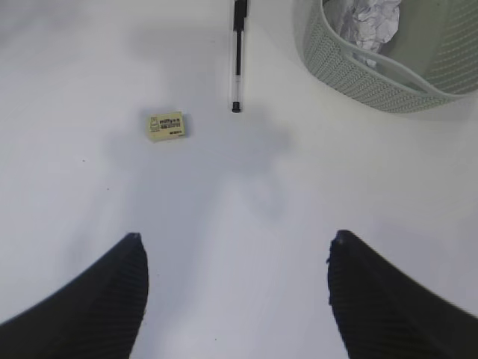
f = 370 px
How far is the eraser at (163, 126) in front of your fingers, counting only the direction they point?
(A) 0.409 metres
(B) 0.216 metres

B

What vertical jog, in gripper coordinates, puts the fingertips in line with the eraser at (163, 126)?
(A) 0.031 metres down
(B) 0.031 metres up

A

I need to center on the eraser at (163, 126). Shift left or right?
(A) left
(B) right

A

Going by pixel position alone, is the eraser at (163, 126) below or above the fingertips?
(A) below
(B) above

B

